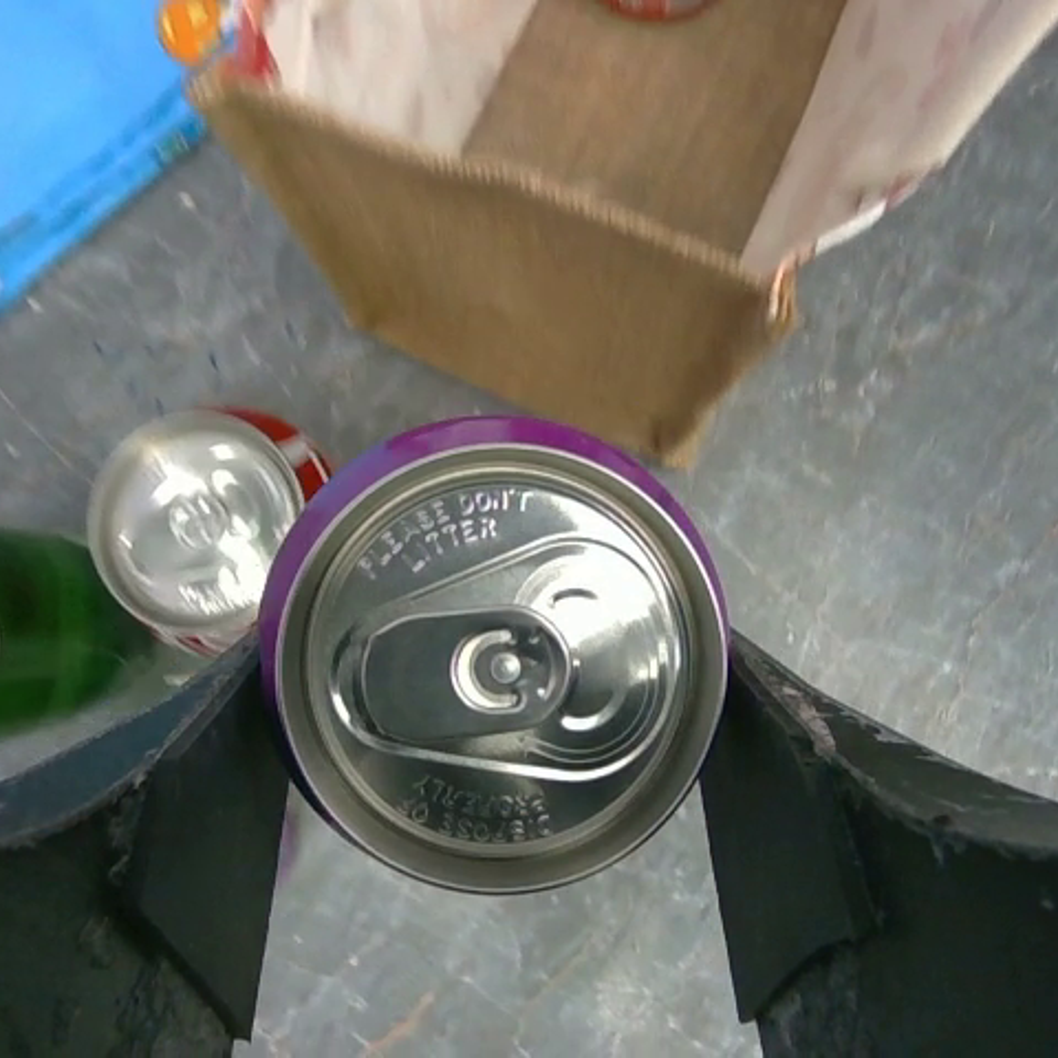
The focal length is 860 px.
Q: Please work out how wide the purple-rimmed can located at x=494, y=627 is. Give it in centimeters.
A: 5.6 centimeters
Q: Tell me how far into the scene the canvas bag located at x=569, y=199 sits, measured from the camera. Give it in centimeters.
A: 17.4 centimeters
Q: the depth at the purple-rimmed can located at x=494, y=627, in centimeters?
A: 9.9 centimeters
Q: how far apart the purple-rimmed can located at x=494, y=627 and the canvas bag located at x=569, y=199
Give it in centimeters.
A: 11.0 centimeters
